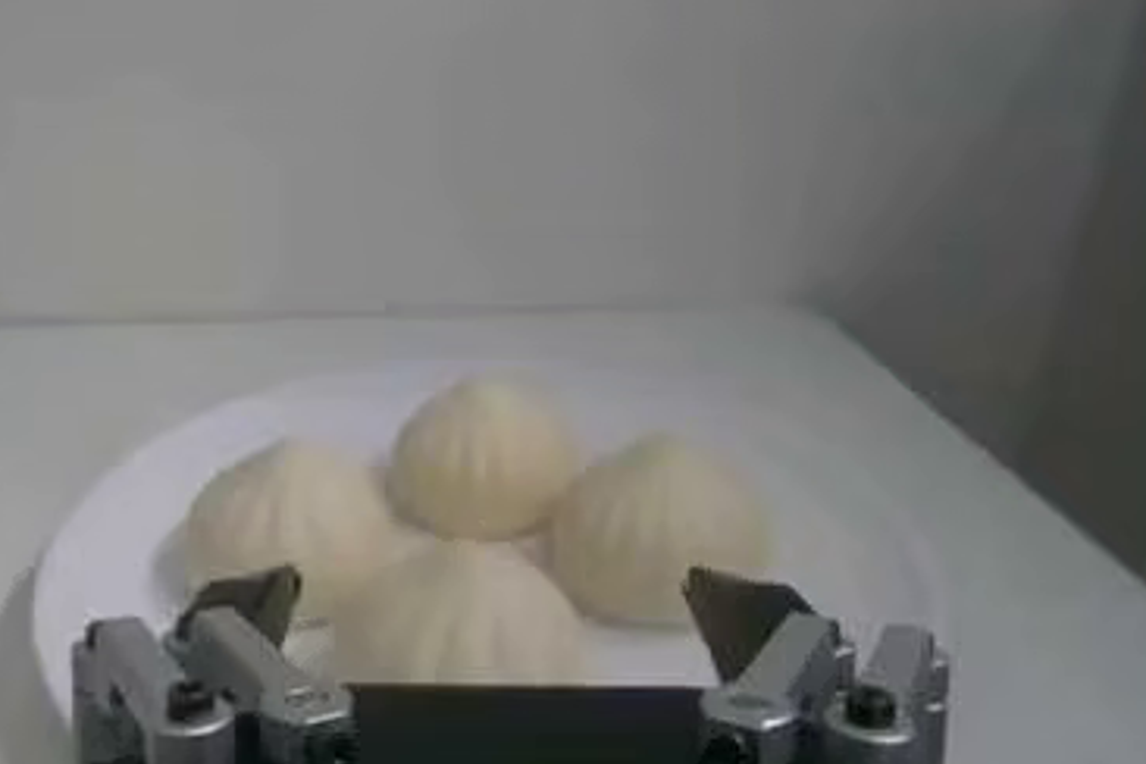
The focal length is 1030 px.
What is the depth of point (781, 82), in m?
0.604
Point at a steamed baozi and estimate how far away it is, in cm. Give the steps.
Pixel: (486, 455)
Opposite edges: (434, 529), (531, 391)
Size in the image = √((531 − 434)² + (529 − 391)²) = 169 px
Real size ≈ 6.8 cm
Distance from the camera = focal length × real size ÷ size in the image = 1030 × 6.8 ÷ 169 = 41.4 cm
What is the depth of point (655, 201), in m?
0.627
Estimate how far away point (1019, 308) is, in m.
0.674
